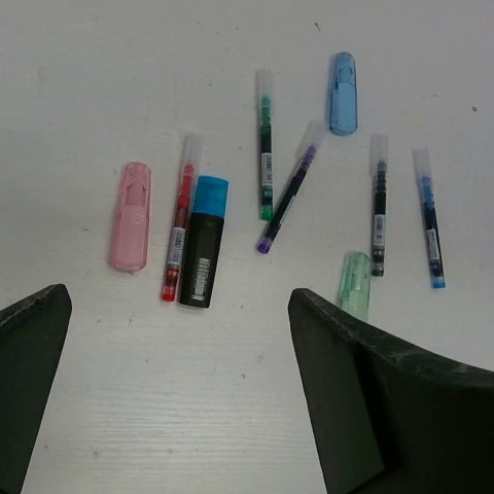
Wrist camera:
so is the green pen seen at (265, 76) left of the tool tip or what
Nope
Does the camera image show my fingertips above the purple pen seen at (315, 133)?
Nope
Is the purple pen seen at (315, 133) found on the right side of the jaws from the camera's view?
Yep
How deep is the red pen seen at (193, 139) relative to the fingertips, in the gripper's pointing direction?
209 mm
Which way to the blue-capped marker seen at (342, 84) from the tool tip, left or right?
Right
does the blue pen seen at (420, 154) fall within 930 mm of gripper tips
Yep
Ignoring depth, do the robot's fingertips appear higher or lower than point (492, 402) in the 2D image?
Higher
